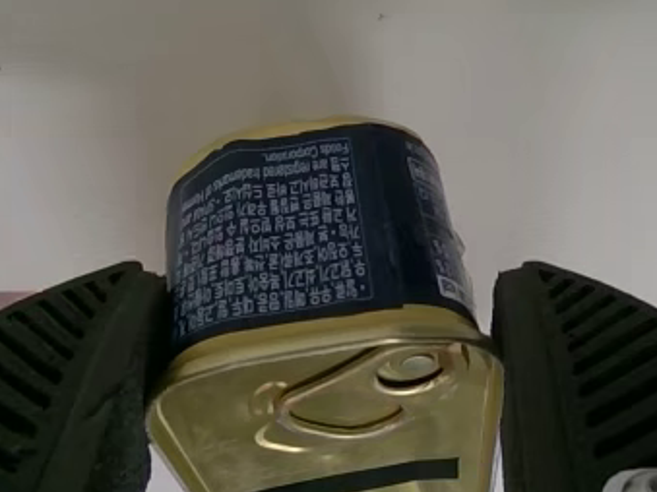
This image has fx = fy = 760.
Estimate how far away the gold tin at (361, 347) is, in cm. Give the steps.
True span ≈ 4.8 cm
Opposite edges: (171, 347), (491, 347)
Span in the image = 491 − 171 = 320 px
Distance = focal length × true span / span in the image = 760 × 4.8 / 320 = 11.4 cm
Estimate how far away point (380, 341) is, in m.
0.11
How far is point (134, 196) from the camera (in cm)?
17.8
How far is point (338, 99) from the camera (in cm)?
18.3
